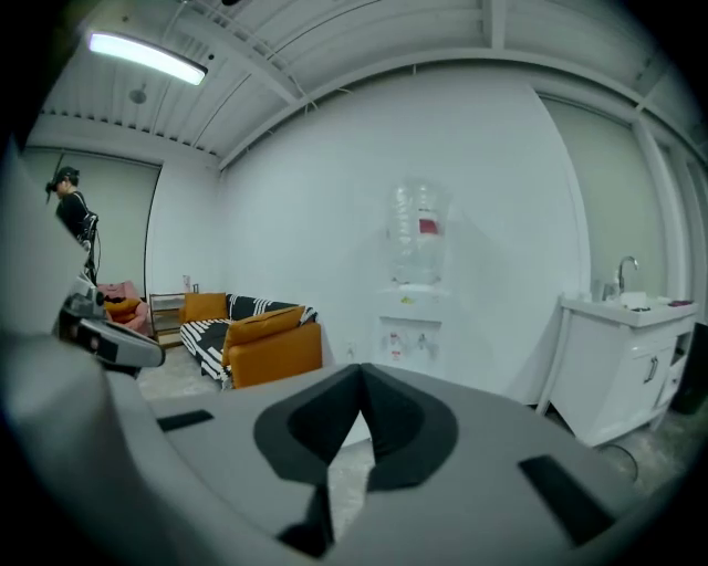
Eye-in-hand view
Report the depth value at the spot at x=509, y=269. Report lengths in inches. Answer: 28.1 in
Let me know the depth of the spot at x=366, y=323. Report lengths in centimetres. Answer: 109.7 cm
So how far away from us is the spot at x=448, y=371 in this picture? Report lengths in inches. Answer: 34.2 in
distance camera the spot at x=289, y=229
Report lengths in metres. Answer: 1.408 m
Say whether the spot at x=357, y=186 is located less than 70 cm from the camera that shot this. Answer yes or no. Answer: no
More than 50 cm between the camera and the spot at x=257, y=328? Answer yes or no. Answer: yes
